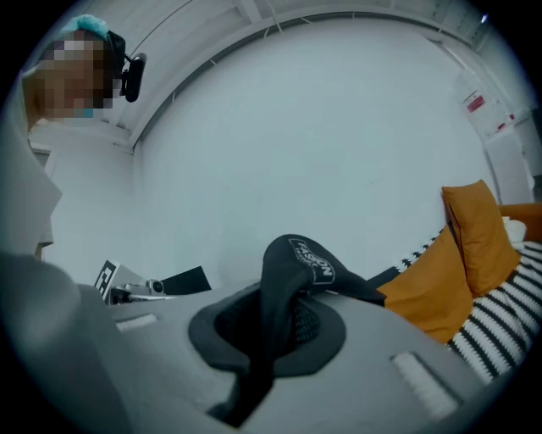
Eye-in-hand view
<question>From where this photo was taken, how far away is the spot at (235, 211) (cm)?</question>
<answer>65.0</answer>
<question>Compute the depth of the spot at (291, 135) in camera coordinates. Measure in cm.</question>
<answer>56.9</answer>
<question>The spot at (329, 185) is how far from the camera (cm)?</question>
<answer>52.2</answer>
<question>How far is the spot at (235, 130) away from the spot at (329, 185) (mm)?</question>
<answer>614</answer>
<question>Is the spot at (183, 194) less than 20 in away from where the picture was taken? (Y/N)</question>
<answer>N</answer>
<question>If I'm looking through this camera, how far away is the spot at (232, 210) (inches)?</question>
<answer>25.8</answer>
